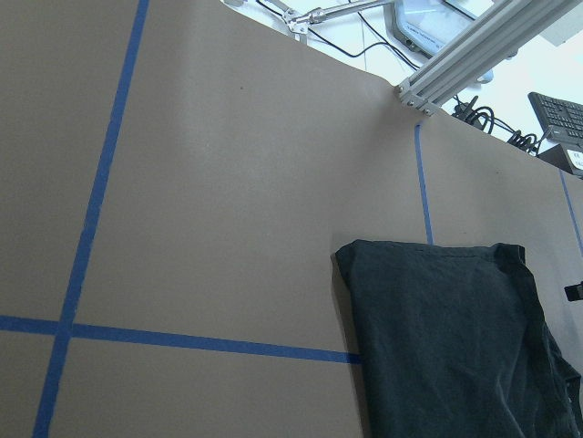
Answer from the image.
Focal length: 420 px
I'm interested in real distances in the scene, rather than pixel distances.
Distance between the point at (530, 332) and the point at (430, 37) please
65.5 cm
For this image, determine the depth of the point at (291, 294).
41.7 cm
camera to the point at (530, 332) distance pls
57.4 cm
